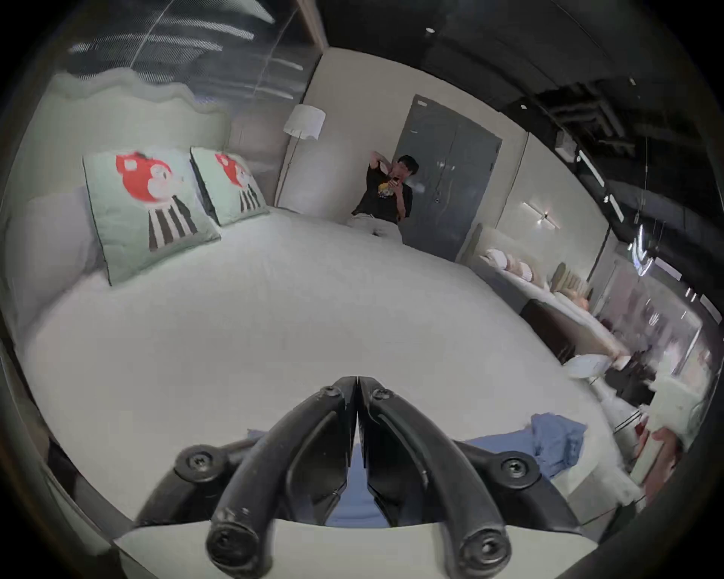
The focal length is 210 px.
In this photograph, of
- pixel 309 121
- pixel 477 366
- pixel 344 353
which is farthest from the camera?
pixel 309 121

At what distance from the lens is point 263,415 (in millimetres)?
231

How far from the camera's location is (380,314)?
55.3 centimetres

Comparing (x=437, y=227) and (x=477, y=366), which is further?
(x=437, y=227)

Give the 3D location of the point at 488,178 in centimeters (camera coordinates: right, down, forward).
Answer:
(189.9, -167.2, 259.4)

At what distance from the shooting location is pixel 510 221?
2866 mm

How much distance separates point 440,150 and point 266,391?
3.25 metres

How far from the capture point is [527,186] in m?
2.58

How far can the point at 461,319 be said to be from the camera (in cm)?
68.7

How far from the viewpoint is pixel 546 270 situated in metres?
3.20

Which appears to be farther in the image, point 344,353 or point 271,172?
point 271,172

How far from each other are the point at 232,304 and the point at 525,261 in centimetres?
396.4

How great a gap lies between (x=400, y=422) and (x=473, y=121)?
363.3cm

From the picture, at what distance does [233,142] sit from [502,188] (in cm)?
354.3

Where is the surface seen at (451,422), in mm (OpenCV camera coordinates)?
(157, 234, 309)

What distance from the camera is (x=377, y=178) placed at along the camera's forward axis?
71.04 inches

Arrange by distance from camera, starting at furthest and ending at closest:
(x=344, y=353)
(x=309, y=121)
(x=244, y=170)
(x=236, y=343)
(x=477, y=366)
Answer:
(x=309, y=121) → (x=244, y=170) → (x=477, y=366) → (x=344, y=353) → (x=236, y=343)

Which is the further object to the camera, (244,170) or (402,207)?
(402,207)

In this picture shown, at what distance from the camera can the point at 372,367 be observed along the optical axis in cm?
37.9

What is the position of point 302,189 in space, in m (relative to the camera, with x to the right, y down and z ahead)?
(-0.808, -1.341, 2.609)

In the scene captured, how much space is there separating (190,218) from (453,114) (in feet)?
10.95

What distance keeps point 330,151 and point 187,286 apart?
2710 millimetres

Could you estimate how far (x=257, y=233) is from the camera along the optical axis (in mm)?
781
